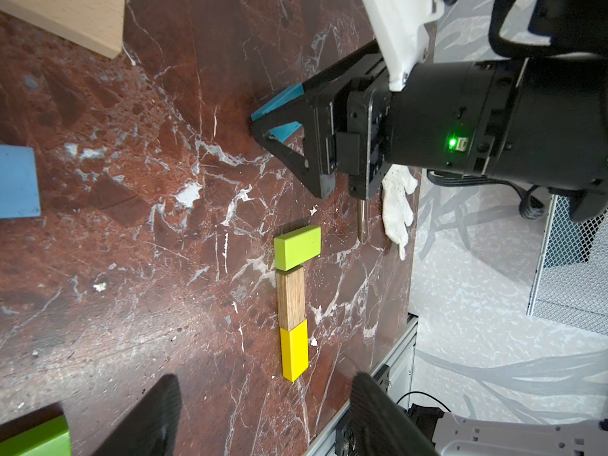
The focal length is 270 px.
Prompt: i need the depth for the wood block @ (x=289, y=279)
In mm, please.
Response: Approx. 265 millimeters.

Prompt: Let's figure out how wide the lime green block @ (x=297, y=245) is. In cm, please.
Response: Approx. 3.4 centimeters.

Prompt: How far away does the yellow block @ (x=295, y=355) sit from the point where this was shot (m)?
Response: Approx. 0.290 meters.

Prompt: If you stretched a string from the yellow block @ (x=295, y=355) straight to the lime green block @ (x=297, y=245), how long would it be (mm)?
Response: Approx. 116 millimeters.

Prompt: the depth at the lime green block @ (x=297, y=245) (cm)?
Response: Approx. 26.6 centimeters.

